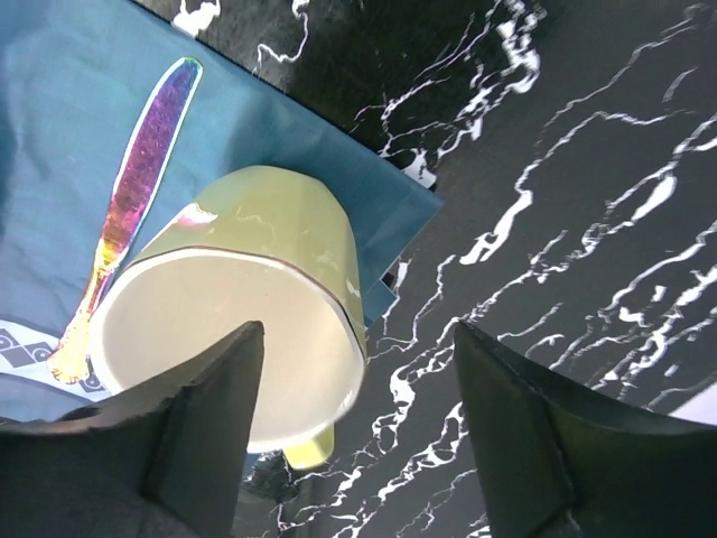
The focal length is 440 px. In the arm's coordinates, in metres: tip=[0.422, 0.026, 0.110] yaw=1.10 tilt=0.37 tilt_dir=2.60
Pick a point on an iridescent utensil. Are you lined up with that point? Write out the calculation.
Iridescent utensil: at (148, 151)
Spot straight below the gripper: (357, 330)
Offset right in the picture ~ -0.100 m
Offset up in the picture ~ 0.040 m
Picture right, in the arm's axes = (cos(yaw), sin(yaw)) = (cos(1.10), sin(1.10)) = (0.454, 0.891)
Picture up, in the arm's axes = (-sin(yaw), cos(yaw)) = (-0.891, 0.454)
Move = offset right * picture right + offset up * picture up = -0.100 * (0.454, 0.891) + 0.040 * (-0.891, 0.454) = (-0.081, -0.071) m
Target = tip + move = (0.422, 0.026) + (-0.081, -0.071) = (0.341, -0.045) m
Length of the move = sqrt((-0.081)**2 + (-0.071)**2) = 0.108 m
Lined up (within 0.02 m)? 0.108 >= 0.02, so no
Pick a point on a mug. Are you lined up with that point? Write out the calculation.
Mug: at (260, 249)
Spot straight below the gripper: (357, 330)
Offset right in the picture ~ -0.026 m
Offset up in the picture ~ 0.036 m
Picture right, in the arm's axes = (cos(yaw), sin(yaw)) = (cos(1.10), sin(1.10)) = (0.454, 0.891)
Picture up, in the arm's axes = (-sin(yaw), cos(yaw)) = (-0.891, 0.454)
Move = offset right * picture right + offset up * picture up = -0.026 * (0.454, 0.891) + 0.036 * (-0.891, 0.454) = (-0.044, -0.007) m
Target = tip + move = (0.422, 0.026) + (-0.044, -0.007) = (0.378, 0.019) m
Length of the move = sqrt((-0.044)**2 + (-0.007)**2) = 0.045 m
Lined up (within 0.02 m)? 0.045 >= 0.02, so no
